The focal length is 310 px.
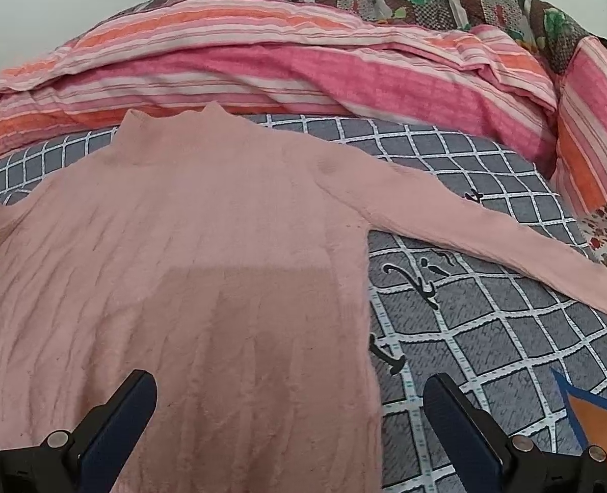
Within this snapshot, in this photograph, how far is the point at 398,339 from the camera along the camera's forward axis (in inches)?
6.35

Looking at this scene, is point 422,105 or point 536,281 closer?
point 536,281

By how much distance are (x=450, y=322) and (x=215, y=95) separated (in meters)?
0.403

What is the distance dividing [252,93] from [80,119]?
0.294m

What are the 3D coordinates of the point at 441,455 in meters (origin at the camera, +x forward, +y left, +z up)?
(0.112, -0.066, -0.095)

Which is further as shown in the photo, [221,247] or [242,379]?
[221,247]

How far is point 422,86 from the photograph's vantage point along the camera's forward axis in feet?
1.212

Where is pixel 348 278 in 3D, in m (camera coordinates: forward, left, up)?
(0.187, -0.027, -0.019)

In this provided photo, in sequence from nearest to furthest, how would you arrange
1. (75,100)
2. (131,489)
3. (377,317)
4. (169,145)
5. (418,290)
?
(131,489), (377,317), (418,290), (169,145), (75,100)

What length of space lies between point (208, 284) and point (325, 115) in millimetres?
313

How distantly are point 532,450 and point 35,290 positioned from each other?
0.290 m

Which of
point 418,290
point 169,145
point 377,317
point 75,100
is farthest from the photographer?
point 75,100

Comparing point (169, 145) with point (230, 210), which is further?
point (169, 145)

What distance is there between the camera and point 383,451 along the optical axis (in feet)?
0.379

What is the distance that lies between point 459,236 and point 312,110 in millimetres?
268

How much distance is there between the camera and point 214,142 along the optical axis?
33.4 cm

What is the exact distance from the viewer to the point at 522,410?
122mm

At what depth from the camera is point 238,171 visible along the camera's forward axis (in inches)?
11.93

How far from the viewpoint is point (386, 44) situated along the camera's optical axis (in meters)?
0.371

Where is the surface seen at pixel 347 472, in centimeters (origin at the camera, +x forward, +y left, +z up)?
(9.7, -1.8, -8.6)

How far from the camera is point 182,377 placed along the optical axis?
0.430 feet

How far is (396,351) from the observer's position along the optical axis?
0.507ft

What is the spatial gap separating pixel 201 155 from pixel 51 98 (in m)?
0.367
